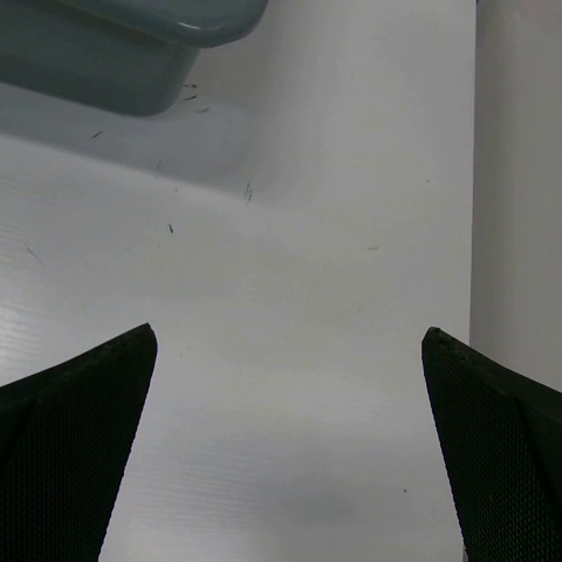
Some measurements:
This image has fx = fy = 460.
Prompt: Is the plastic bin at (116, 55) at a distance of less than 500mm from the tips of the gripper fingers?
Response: Yes.

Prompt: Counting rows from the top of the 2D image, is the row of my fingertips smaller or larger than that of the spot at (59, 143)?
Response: Larger.

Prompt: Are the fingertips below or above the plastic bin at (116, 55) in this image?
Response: Below.

